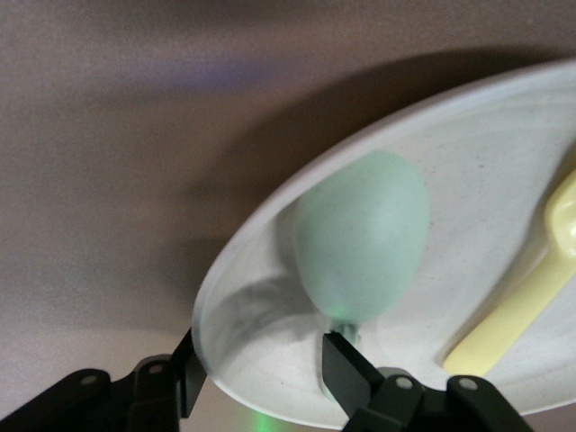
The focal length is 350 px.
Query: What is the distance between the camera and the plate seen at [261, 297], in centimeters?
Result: Its depth is about 13.2 cm.
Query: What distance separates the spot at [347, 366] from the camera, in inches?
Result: Roughly 4.8 in.
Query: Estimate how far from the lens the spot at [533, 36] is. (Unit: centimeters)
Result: The camera is 8.2 cm from the spot at [533, 36].
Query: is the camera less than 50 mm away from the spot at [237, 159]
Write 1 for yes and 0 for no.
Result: 0
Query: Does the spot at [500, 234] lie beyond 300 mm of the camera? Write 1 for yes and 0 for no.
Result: 0
